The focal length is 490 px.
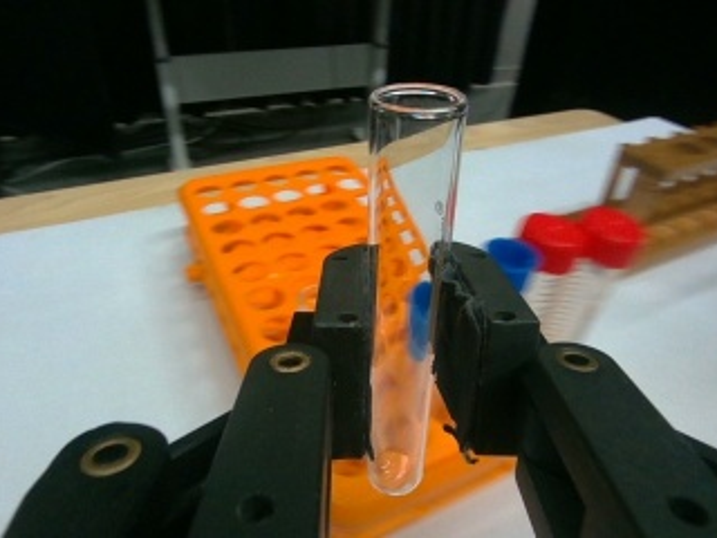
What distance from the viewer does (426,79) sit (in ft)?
8.032

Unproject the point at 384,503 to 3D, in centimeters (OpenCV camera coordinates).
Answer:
(0.9, 7.7, 16.0)

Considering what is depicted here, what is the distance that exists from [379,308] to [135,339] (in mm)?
227

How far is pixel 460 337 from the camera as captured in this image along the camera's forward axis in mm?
83

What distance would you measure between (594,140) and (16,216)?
1.893ft

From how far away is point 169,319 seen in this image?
0.284 m

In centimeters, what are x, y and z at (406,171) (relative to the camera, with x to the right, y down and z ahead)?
(0.8, -1.5, 7.6)

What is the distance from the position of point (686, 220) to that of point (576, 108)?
1098 mm

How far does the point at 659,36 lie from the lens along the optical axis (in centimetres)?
107.7

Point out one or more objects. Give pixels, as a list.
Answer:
- clear glass test tube (413, 225)

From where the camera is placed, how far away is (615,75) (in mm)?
1205

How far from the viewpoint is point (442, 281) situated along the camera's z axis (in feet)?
0.285

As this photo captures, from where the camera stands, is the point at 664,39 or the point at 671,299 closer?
the point at 671,299

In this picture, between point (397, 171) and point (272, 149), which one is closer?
point (397, 171)

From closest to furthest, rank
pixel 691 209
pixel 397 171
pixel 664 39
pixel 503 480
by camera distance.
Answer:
pixel 397 171 < pixel 503 480 < pixel 691 209 < pixel 664 39

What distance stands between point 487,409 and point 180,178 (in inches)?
17.14

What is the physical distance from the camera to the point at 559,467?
6.9 cm

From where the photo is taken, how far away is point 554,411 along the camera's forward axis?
0.065m
